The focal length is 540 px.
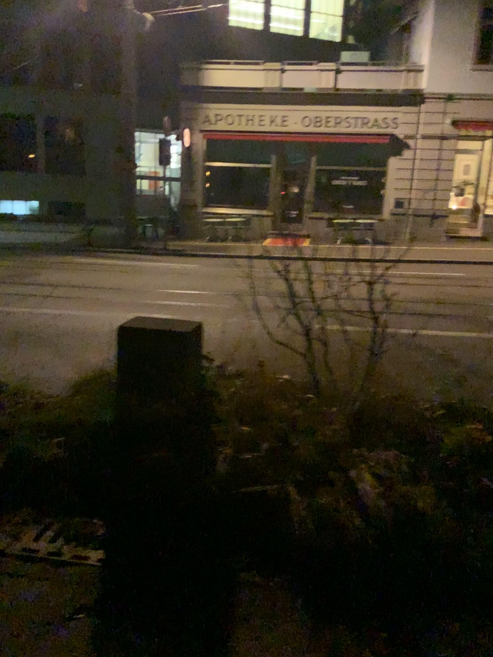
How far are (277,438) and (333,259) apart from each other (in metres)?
0.95

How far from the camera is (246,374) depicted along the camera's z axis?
3.16 metres

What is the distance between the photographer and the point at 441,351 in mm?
2990

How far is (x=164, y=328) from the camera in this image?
295 centimetres

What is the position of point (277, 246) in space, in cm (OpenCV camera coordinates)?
(15, -36, 264)

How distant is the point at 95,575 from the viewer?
212 centimetres

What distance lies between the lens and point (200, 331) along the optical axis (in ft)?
9.88

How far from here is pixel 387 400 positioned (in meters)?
2.98

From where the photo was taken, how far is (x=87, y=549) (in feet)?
7.45

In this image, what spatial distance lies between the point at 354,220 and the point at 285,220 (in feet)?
1.25

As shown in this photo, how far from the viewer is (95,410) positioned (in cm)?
300

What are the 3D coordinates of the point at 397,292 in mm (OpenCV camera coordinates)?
(883, -166, 3148)

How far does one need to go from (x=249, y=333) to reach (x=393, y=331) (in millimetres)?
786

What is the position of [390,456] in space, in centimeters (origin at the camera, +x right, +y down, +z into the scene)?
(69, 64, 257)

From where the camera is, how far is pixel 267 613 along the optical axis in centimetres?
198
